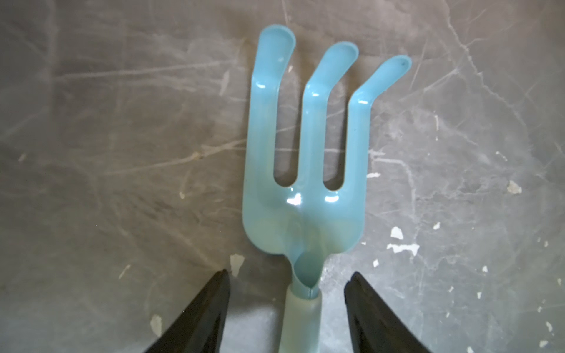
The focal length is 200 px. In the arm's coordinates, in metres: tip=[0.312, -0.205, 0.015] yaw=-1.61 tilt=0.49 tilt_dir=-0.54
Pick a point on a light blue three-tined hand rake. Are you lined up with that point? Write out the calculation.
Light blue three-tined hand rake: pixel (297, 233)
Spot straight below the gripper: (280, 272)
Gap right in the picture ≈ 0.007 m
Gap up in the picture ≈ 0.021 m
Picture right, in the arm's axes = (cos(yaw), sin(yaw)) = (cos(-1.61), sin(-1.61)) = (-0.039, -0.999)
Picture up, in the arm's axes = (-sin(yaw), cos(yaw)) = (0.999, -0.039)
Move = gap right · picture right + gap up · picture up = 0.007 · (-0.039, -0.999) + 0.021 · (0.999, -0.039) = (0.021, -0.008) m
Goal = tip + move = (0.312, -0.205) + (0.021, -0.008) = (0.333, -0.213) m
Distance to move = √(0.021² + (-0.008)²) = 0.022 m
Lined up (within 0.02 m)? 0.022 ≥ 0.02, so no
